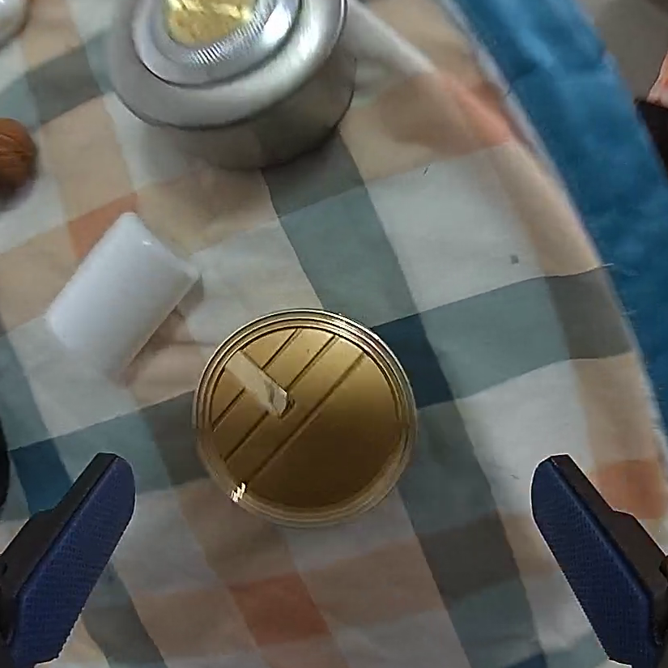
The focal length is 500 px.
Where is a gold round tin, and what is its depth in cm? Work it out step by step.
Position in the image: (305, 418)
Edge pixels: (195, 434), (414, 400)
Size in the image = √((414 − 195)² + (434 − 400)²) = 222 px
Physical size ≈ 6.3 cm
Distance from the camera = focal length × physical size / size in the image = 500 × 6.3 / 222 = 14.2 cm
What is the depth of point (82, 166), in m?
0.158
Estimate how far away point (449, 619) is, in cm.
15.3
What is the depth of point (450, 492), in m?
0.151
